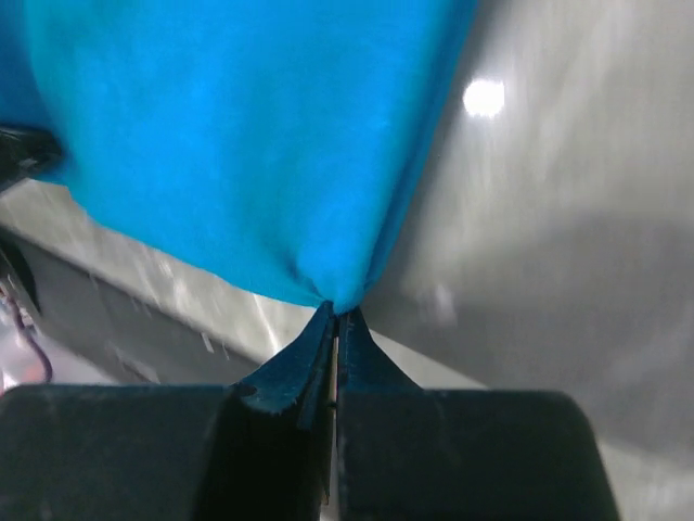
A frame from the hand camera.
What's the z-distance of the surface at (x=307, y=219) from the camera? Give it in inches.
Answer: roughly 5.1in
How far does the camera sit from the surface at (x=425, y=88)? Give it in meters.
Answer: roughly 0.092m
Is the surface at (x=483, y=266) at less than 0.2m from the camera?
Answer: yes
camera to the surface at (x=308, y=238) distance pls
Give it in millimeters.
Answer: roughly 133mm
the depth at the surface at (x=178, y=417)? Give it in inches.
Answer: roughly 1.3in
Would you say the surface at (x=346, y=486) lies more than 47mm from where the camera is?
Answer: no
